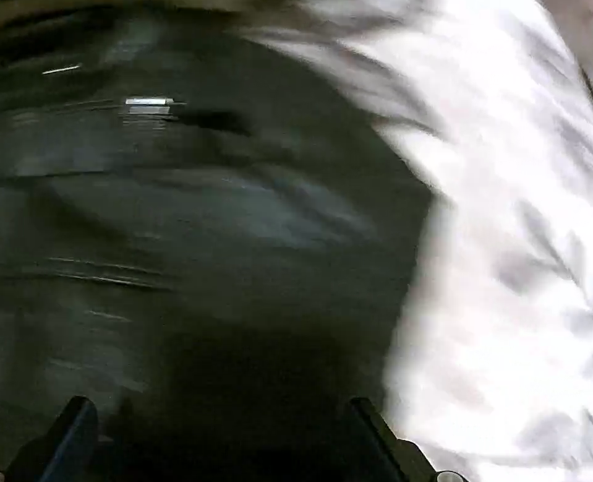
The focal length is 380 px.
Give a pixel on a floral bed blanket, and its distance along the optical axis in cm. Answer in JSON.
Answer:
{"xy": [518, 226], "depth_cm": 27.1}

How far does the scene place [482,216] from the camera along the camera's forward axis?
0.265 m

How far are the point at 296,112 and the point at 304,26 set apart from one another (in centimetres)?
9.6

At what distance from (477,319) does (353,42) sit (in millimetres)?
229

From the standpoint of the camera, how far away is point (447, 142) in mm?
274

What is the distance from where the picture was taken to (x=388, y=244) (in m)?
0.240

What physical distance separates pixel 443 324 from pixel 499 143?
16.4 cm

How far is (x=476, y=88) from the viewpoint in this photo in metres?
0.295

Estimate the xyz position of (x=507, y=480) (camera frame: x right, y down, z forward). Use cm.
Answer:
(18.0, 17.3, 22.3)

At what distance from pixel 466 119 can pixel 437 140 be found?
0.144ft

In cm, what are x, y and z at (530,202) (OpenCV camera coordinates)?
(20.2, -3.9, 27.9)

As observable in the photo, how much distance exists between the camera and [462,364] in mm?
236

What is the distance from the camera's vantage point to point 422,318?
23.7 centimetres

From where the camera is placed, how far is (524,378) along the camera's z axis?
0.797 feet

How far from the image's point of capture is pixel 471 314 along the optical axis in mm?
245

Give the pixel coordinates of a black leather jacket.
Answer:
(130,226)
